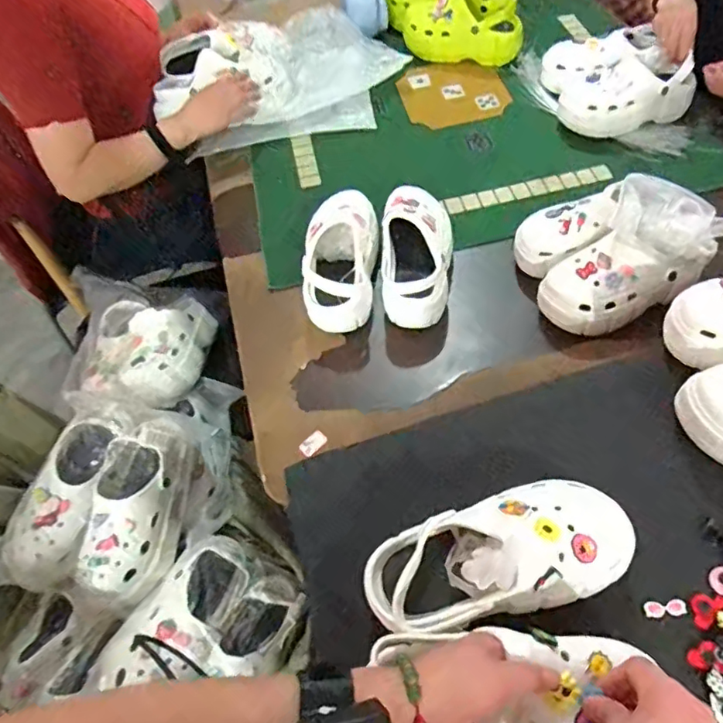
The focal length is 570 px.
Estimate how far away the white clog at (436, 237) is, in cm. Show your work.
Endpoints: (418, 186), (414, 329)
Actual size ≈ 22.2 cm
Size in pixels = √((418 - 414)² + (329 - 186)²) = 143 px
Depth = focal length × actual size / size in pixels = 570 × 22.2 / 143 = 88.5 cm
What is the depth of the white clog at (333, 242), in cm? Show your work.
Endpoints: (347, 189), (331, 333)
Actual size ≈ 22.5 cm
Size in pixels = √((347 - 331)² + (333 - 189)²) = 145 px
Depth = focal length × actual size / size in pixels = 570 × 22.5 / 145 = 88.4 cm
